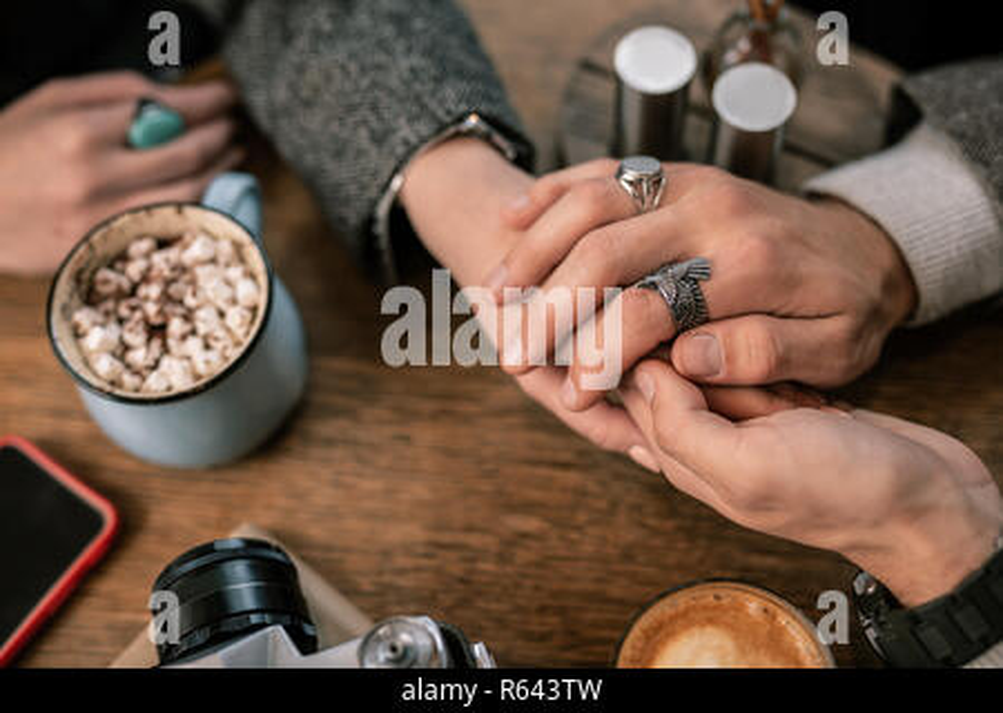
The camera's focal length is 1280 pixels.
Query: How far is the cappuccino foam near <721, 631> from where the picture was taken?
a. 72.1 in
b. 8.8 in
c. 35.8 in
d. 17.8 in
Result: d. 17.8 in
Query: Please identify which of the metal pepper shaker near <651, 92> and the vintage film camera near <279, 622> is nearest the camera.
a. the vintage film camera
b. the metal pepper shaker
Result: a. the vintage film camera
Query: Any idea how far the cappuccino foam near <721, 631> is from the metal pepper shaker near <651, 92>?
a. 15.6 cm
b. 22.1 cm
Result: b. 22.1 cm
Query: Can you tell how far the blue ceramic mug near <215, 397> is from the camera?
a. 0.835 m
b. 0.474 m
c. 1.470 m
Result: b. 0.474 m
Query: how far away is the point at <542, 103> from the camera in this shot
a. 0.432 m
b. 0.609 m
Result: b. 0.609 m
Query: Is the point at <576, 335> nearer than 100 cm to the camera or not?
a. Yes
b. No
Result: a. Yes
